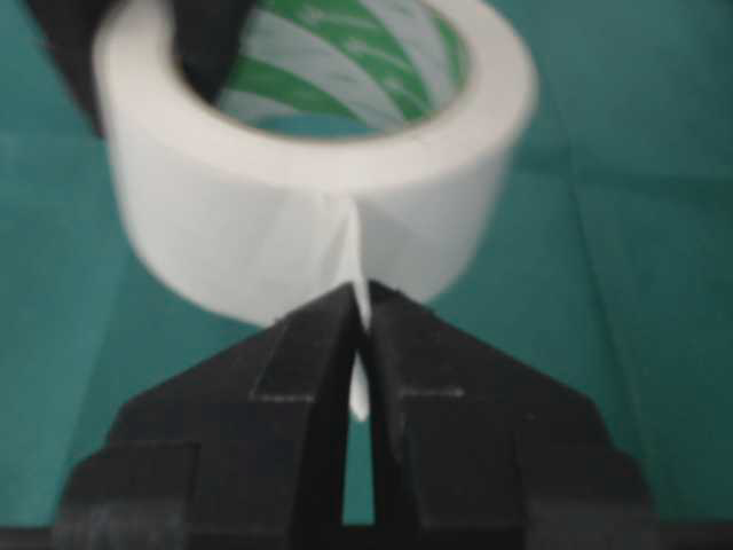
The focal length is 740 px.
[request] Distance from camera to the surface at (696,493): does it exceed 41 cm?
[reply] no
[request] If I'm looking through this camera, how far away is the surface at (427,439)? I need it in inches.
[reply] 3.2
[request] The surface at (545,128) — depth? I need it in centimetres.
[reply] 51.9
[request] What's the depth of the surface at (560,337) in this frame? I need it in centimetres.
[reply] 37.9
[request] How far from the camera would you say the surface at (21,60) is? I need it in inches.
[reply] 21.3
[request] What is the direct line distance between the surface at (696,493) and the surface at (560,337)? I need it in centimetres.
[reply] 9.7
